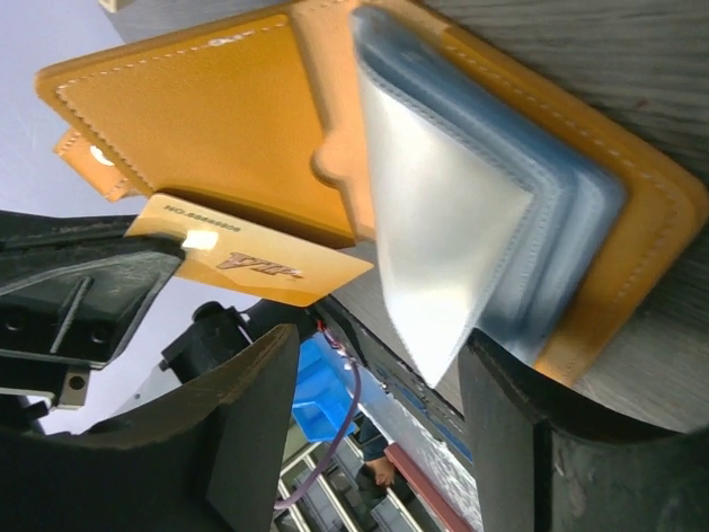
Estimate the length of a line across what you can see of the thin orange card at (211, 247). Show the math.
Physical span ~ 8.0 cm
Endpoints: (134, 222), (336, 289)
Apparent span = sqrt((336 - 134)**2 + (289 - 222)**2) = 213 px
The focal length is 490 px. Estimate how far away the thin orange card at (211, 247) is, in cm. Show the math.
Distance from the camera = focal length * physical span / apparent span = 490 * 8.0 / 213 = 18.4 cm
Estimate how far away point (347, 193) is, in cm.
15.7
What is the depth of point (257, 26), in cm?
10.1
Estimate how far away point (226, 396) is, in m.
0.088
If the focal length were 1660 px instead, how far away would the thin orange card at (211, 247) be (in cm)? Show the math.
Distance from the camera = focal length * physical span / apparent span = 1660 * 8.0 / 213 = 62.3 cm
